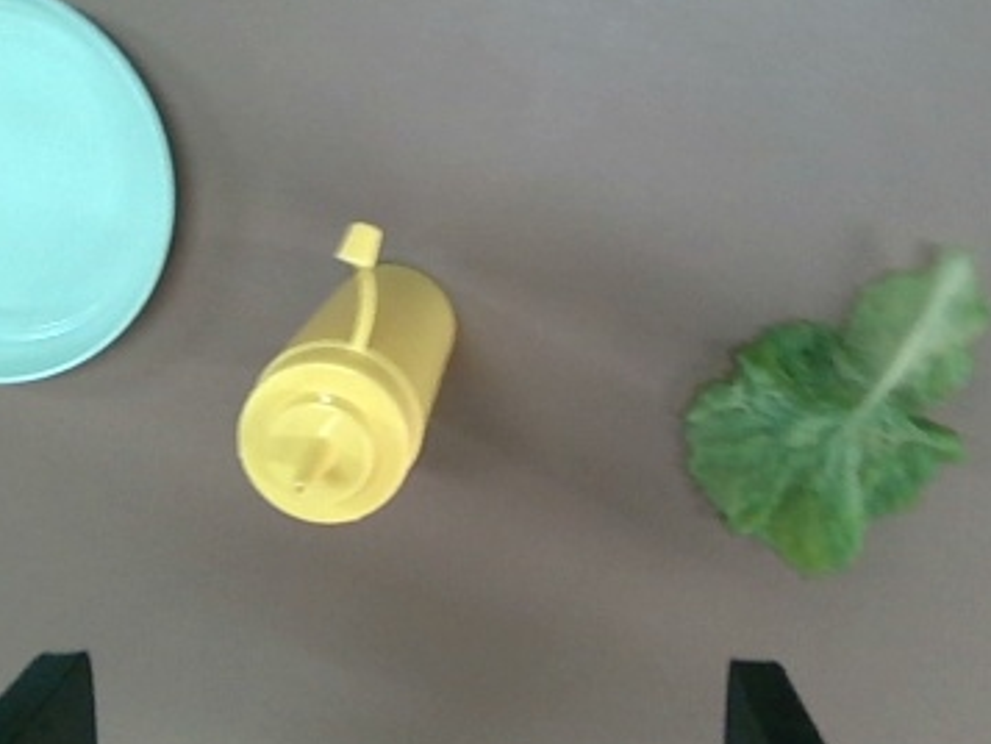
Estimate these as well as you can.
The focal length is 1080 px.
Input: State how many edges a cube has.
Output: Twelve edges
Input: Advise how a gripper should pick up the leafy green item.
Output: Pinch it gently by its pale stem so that the soft leaf doesn't tear.
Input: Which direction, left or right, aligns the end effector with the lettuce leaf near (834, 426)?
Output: right
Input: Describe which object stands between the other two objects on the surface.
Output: The yellow squeeze bottle is between the turquoise dish and the green leaf.
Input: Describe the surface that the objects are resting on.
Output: A plain, smooth, grey-brown surface
